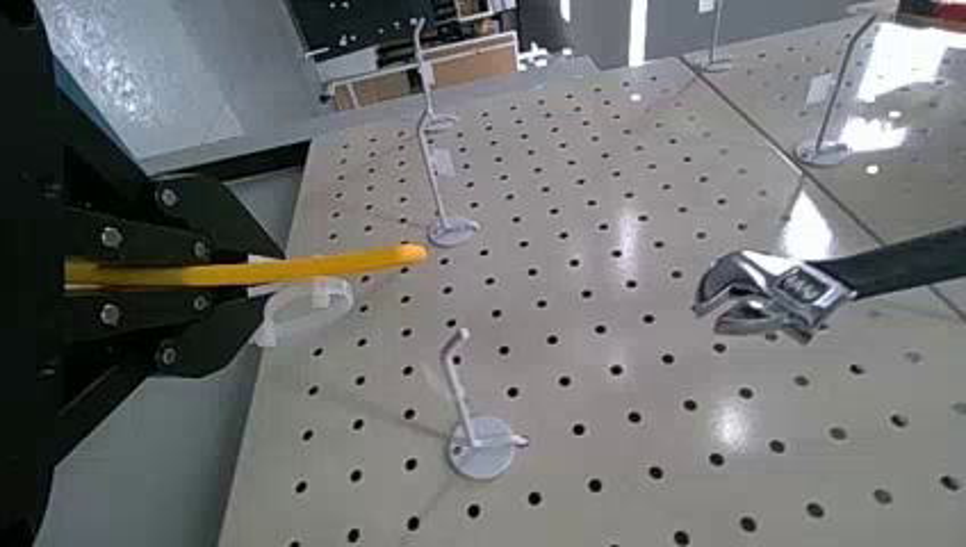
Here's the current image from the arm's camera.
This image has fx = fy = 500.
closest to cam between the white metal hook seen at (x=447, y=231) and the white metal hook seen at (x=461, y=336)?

Checking the white metal hook seen at (x=447, y=231) against the white metal hook seen at (x=461, y=336), the one with less depth is the white metal hook seen at (x=461, y=336).

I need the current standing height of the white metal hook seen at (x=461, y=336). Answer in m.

As it sits, the white metal hook seen at (x=461, y=336) is 0.101 metres tall.

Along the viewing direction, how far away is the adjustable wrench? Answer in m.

The adjustable wrench sits 0.177 metres from the camera.

